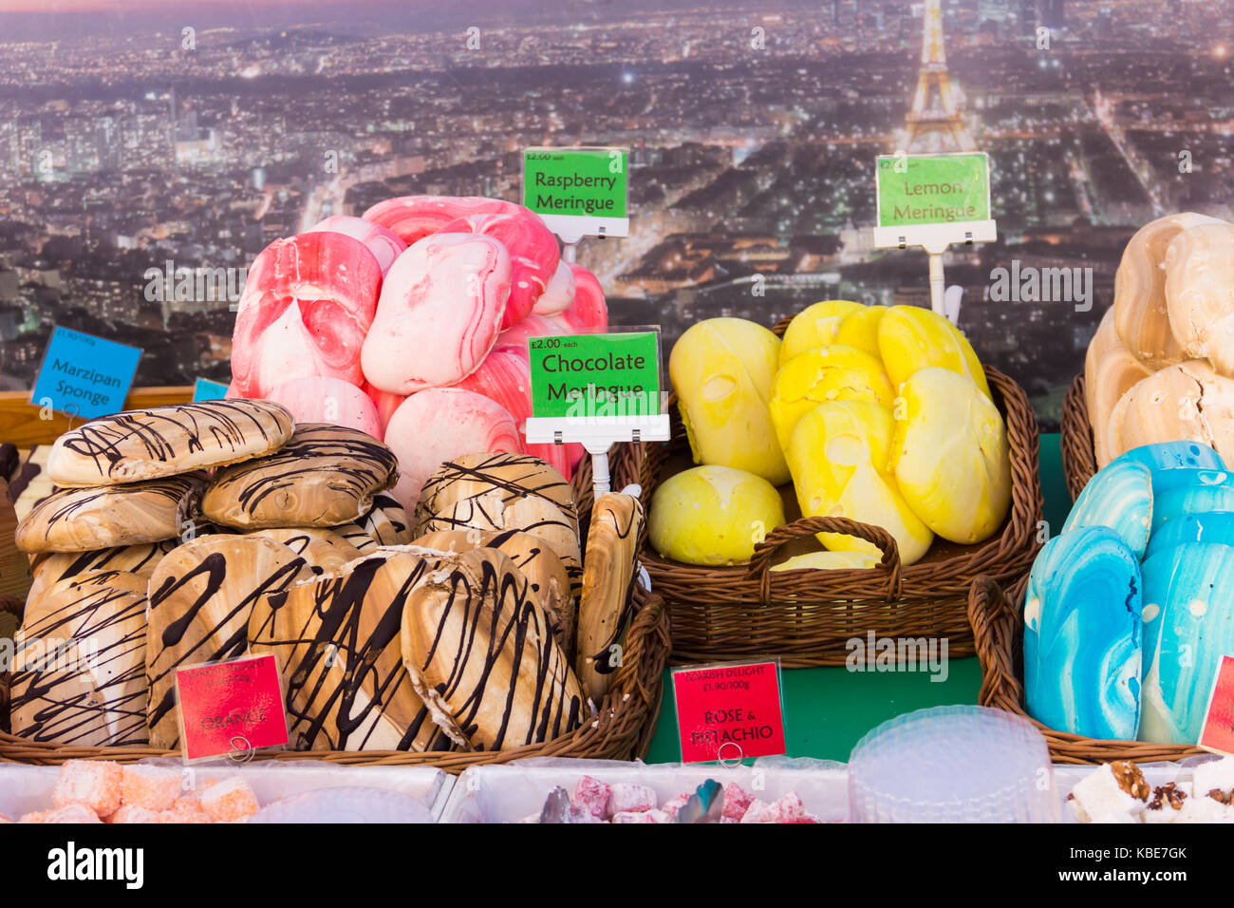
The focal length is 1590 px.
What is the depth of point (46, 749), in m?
1.136
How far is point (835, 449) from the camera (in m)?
1.417
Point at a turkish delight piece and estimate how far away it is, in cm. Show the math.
Location: (1111, 793)
Opposite edges: (1072, 806), (1147, 782)
Size in the image = √((1147 - 1072)² + (806 - 782)²) = 79 px
Actual size ≈ 5.0 cm
Depth = focal length × actual size / size in the image = 1590 × 5.0 / 79 = 100.6 cm
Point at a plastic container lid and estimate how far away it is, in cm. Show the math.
Location: (953, 769)
Opposite edges: (850, 769), (1052, 769)
Size in the image = 1052 - 850 = 202 px
Actual size ≈ 12.0 cm
Depth = focal length × actual size / size in the image = 1590 × 12.0 / 202 = 94.5 cm
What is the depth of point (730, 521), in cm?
143.4
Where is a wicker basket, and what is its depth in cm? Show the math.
Location: (840, 595)
Opposite edges: (670, 609), (1037, 528)
Size in the image = √((1037 - 670)² + (609 - 528)²) = 376 px
Actual size ≈ 31.8 cm
Depth = focal length × actual size / size in the image = 1590 × 31.8 / 376 = 134.5 cm
